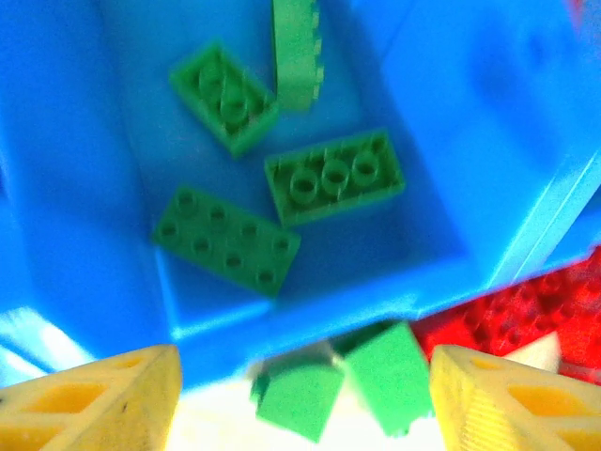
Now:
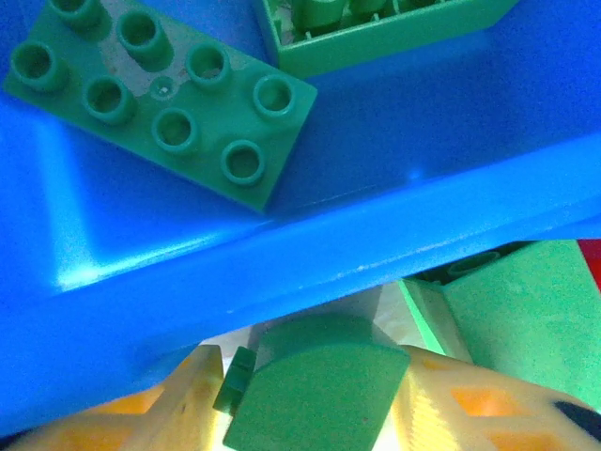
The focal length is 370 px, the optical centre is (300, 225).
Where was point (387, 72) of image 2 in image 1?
[338, 221]
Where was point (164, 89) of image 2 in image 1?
[228, 242]
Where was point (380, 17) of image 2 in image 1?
[332, 202]
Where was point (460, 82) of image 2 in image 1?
[377, 225]
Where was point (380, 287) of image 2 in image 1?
[336, 338]
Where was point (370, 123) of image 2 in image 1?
[329, 248]
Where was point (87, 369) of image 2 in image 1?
[217, 367]
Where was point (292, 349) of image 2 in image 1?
[289, 368]
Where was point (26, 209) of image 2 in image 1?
[161, 300]
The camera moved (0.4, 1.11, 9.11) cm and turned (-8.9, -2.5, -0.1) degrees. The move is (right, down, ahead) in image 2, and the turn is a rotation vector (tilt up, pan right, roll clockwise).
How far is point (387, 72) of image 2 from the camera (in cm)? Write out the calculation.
Same point in image 1: (338, 221)
Lens distortion: small
Without the rotation = (338, 221) rotated by (8.9, 2.5, 0.1) degrees = (355, 163)
Shift in y = 163 − 72 = 91 px
Pixels from centre = 163 − 225 = -62 px
Depth = (focal length × move down − pixels from centre × move ahead) / shift = (370 × 1.11 − (-62) × 9.11) / 91 = (410.7 − (-564.82)) / 91 = 975.52 / 91 = 10.7 cm
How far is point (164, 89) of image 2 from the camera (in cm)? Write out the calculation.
Same point in image 1: (228, 242)
Lens distortion: small
Without the rotation = (228, 242) rotated by (8.9, 2.5, 0.1) degrees = (244, 184)
Shift in y = 184 − 89 = 95 px
Pixels from centre = 184 − 225 = -41 px
Depth = (focal length × move down − pixels from centre × move ahead) / shift = (370 × 1.11 − (-41) × 9.11) / 95 = (410.7 − (-373.51)) / 95 = 784.21 / 95 = 8.3 cm
